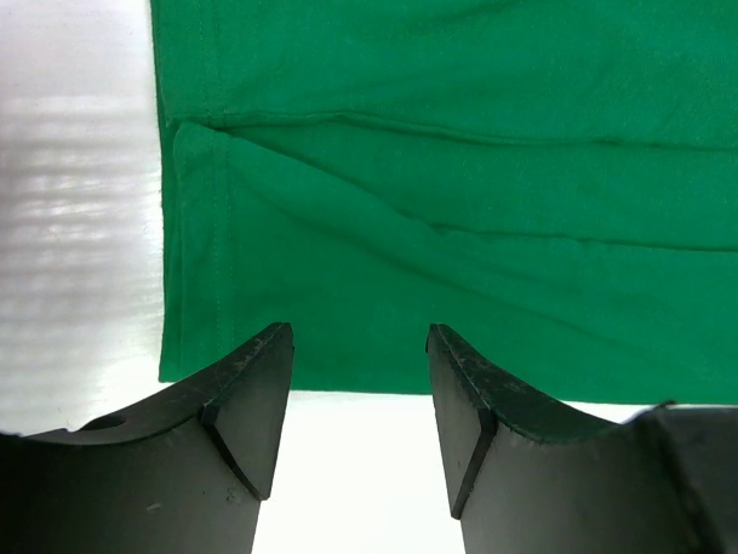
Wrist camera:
The 3D distance between the spot at (337, 192) and the spot at (553, 229) comes to 3.9 in.
The spot at (149, 147) lies at roughly 7.3 in from the camera.
The spot at (596, 250) appears at a camera distance of 8.6 in.
Weighing the spot at (337, 192) against the spot at (417, 483) for camera distance, the nearer is the spot at (337, 192).
The range from the camera to the spot at (631, 409) is 9.5 in.
The z-distance from the camera to the spot at (553, 229) is 8.5 in.
The spot at (399, 438) is at a depth of 9.1 in.
From the spot at (149, 147) to the spot at (631, 409) it is 10.1 in.
